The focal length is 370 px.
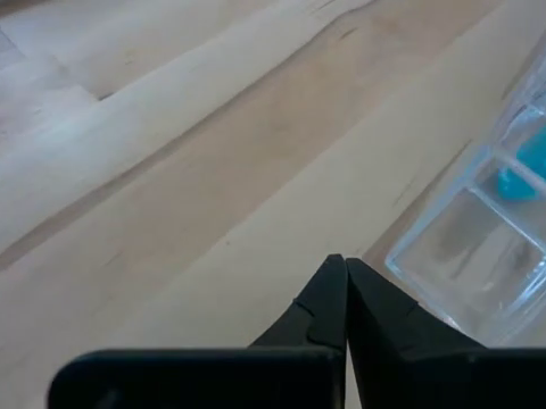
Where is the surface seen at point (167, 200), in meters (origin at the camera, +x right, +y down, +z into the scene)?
(-0.041, -0.002, 0.150)

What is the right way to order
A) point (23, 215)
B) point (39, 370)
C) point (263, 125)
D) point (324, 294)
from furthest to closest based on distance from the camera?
point (263, 125) → point (23, 215) → point (39, 370) → point (324, 294)

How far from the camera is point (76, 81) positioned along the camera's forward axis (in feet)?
0.58

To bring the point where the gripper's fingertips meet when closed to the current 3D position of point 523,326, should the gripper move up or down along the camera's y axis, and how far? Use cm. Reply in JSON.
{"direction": "down", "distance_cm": 2.6}

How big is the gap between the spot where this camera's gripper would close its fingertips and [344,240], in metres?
0.04

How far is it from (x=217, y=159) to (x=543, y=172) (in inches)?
5.31

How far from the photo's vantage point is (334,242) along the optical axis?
14.4cm

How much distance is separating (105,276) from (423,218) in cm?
12.5

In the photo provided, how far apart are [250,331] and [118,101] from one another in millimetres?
118

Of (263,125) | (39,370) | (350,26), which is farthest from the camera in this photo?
(350,26)

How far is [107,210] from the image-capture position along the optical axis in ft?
0.48

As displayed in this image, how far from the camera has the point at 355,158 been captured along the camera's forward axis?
0.537 ft

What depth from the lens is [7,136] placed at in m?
0.16

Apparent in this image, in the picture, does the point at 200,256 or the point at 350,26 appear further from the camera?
the point at 350,26

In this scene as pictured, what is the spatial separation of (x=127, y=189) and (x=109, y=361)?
4.89 inches

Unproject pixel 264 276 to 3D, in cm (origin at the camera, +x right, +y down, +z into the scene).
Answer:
(-0.3, 2.7, 13.7)

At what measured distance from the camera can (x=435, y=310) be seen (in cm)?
13.1

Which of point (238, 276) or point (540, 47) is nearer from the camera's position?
point (238, 276)

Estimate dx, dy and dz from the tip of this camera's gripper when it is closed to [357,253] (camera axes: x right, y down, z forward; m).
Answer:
(0.012, -0.001, 0.035)

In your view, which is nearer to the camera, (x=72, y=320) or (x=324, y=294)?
(x=324, y=294)

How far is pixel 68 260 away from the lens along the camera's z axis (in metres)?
0.14

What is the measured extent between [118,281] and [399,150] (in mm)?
128

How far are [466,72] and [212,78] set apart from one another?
137 millimetres

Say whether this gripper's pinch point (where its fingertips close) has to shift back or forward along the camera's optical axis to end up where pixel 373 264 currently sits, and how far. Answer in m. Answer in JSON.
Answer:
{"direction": "forward", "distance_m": 0.033}

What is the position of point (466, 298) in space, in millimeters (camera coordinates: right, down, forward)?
(74, 36, 134)

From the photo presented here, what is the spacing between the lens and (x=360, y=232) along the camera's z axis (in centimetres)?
14.7

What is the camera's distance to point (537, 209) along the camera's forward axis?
0.15m
